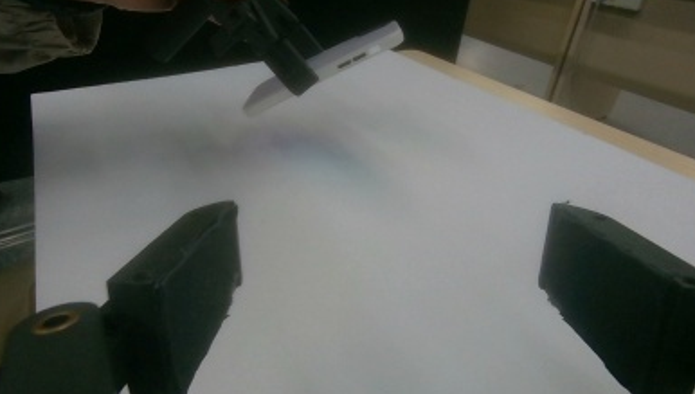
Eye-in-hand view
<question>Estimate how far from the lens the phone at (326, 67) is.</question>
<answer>~12.2 in.</answer>
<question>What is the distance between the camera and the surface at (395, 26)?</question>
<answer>~11.9 in.</answer>
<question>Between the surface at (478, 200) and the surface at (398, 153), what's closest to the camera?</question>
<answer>The surface at (478, 200).</answer>
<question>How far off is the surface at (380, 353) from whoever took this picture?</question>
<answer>~8.2 in.</answer>
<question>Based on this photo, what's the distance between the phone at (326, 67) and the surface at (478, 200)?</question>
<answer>~6.5 in.</answer>
